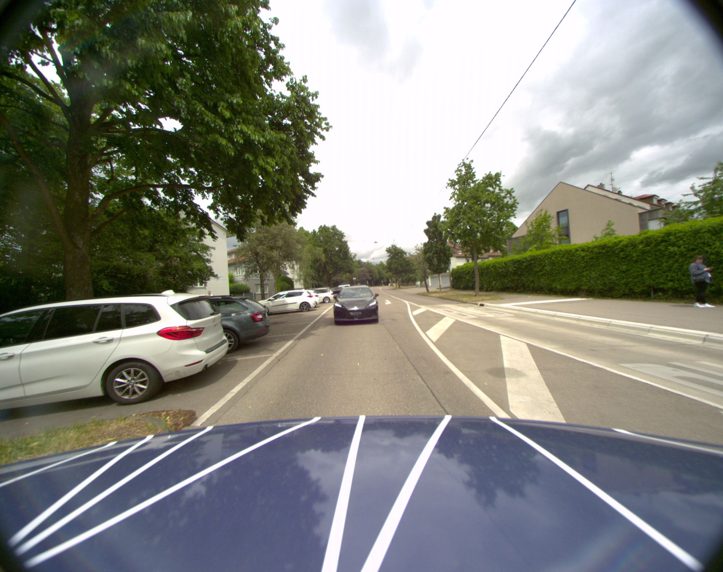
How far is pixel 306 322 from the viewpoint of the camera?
39.7 feet

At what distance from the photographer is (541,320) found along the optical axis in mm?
9901

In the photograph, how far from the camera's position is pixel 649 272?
10537 mm

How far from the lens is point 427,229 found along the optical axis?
2584 centimetres

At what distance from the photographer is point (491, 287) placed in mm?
23534

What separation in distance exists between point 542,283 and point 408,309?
31.2 feet

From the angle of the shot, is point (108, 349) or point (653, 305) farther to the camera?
point (653, 305)

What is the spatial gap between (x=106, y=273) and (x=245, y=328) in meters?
12.4

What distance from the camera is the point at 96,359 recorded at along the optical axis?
3.55 metres

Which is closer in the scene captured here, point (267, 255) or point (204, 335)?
point (204, 335)

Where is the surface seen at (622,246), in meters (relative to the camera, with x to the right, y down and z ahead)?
(11.62, -1.90, 11.38)

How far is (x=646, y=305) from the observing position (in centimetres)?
1023

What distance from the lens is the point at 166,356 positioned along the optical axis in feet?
12.2

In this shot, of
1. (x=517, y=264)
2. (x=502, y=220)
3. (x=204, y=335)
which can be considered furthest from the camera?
(x=517, y=264)

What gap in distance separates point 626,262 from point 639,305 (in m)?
2.16

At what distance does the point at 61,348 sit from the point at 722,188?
28.3 meters

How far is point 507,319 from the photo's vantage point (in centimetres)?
1020

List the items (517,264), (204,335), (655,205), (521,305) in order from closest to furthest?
(204,335), (521,305), (517,264), (655,205)

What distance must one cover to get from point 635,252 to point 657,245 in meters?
0.88

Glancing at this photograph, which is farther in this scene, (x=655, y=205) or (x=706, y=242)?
(x=655, y=205)

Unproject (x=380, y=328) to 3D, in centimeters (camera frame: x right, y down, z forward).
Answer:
(65, 147, 946)

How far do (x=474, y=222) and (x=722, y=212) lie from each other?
1366cm

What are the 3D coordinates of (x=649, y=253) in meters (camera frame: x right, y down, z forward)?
(11.76, -1.45, 10.42)
